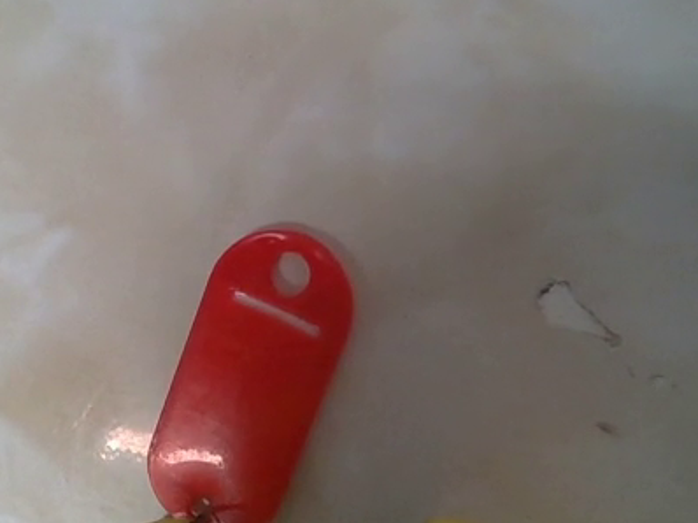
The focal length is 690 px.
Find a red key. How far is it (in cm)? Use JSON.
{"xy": [272, 323], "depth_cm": 9.9}
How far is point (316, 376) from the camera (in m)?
0.10
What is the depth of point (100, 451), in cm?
11.1
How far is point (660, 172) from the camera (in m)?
0.09
